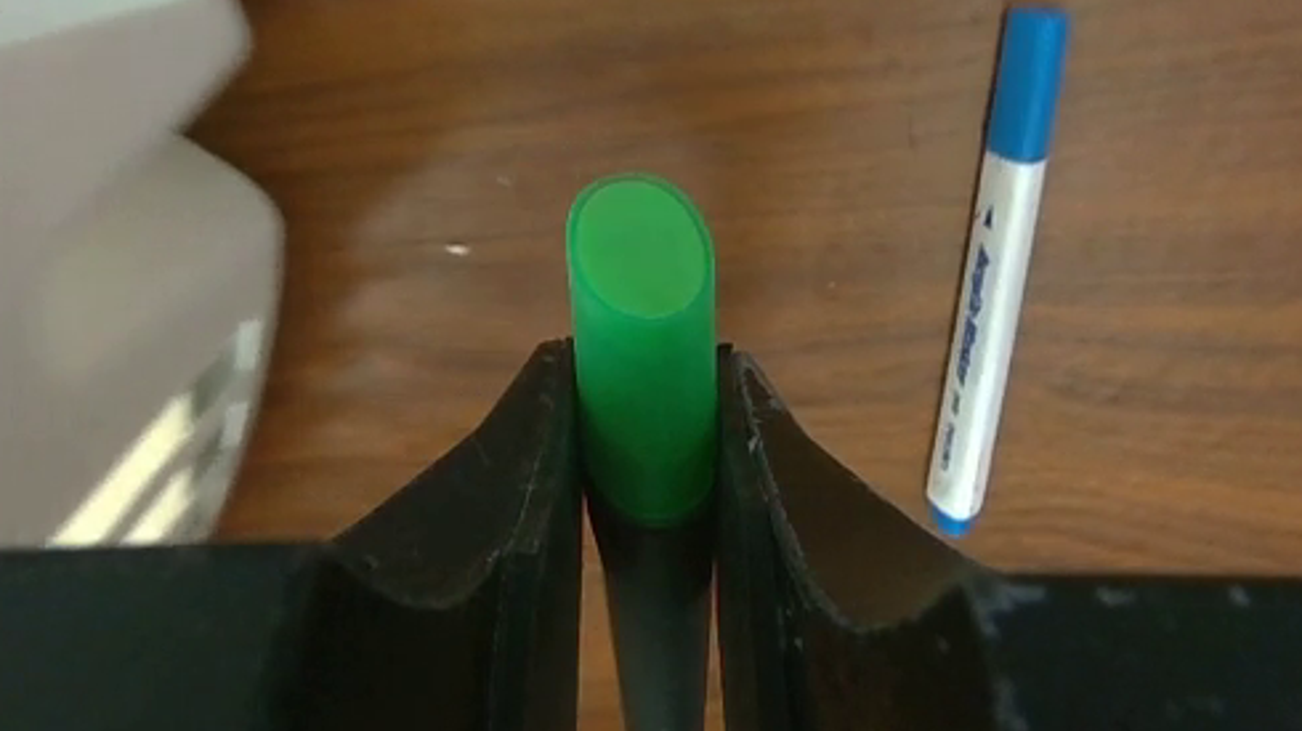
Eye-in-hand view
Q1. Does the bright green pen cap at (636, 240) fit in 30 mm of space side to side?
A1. yes

